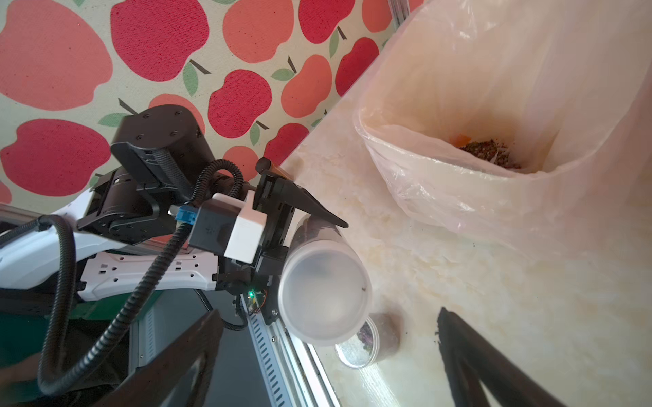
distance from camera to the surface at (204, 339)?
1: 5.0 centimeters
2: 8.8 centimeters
2

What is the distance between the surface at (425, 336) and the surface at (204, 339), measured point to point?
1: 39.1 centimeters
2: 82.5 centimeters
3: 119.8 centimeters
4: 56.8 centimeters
1

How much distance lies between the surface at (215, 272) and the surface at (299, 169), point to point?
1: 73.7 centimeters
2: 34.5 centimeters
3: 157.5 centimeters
2

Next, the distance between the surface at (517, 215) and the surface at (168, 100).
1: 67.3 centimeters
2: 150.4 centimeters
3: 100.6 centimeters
1

